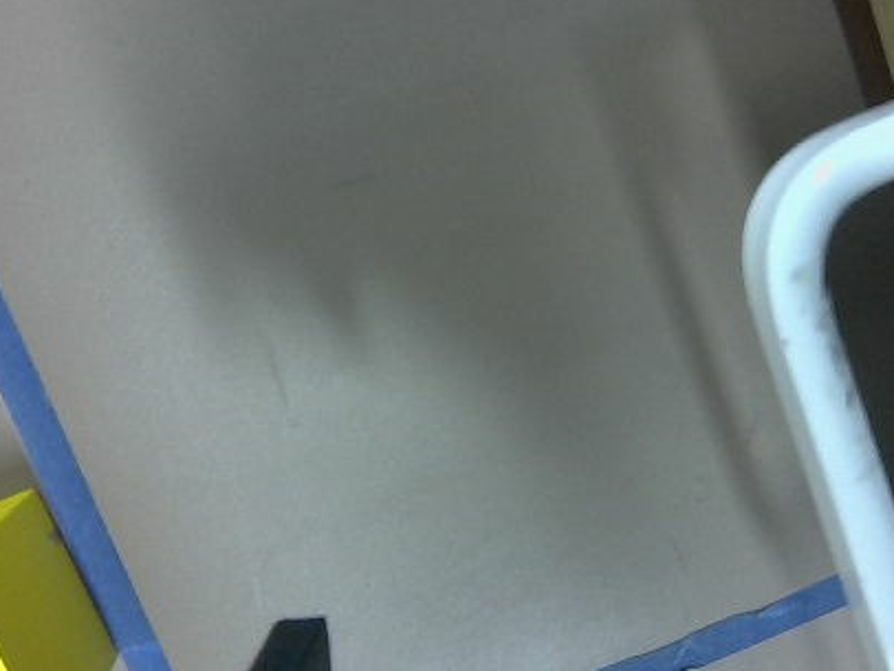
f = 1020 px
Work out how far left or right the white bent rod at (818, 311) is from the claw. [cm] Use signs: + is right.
2.5

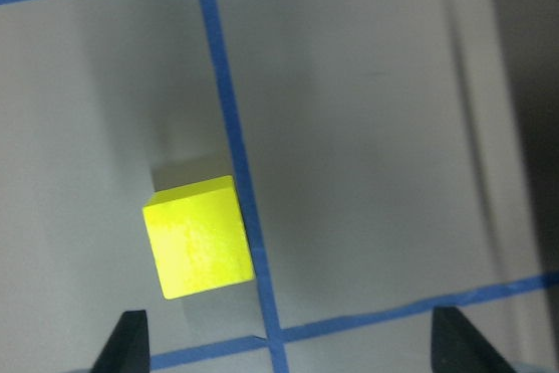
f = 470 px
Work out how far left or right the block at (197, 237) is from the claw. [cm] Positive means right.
-4.1

